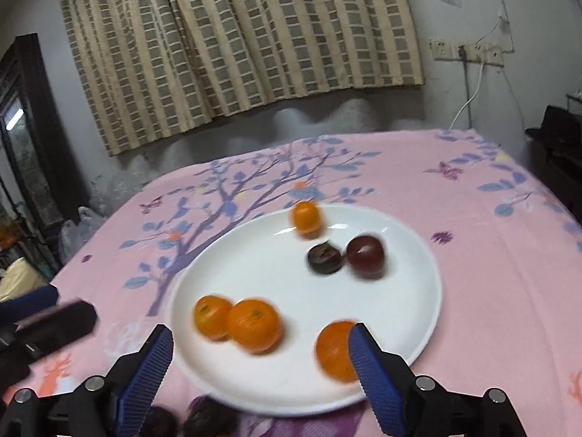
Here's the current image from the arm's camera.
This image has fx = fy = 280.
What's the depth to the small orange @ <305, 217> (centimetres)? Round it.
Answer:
Its depth is about 31 cm.
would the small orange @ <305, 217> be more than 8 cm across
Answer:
no
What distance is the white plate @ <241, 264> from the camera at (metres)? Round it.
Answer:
Somewhere near 0.32 m.
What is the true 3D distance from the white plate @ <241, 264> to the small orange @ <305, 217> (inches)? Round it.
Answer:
It comes to 4 in.
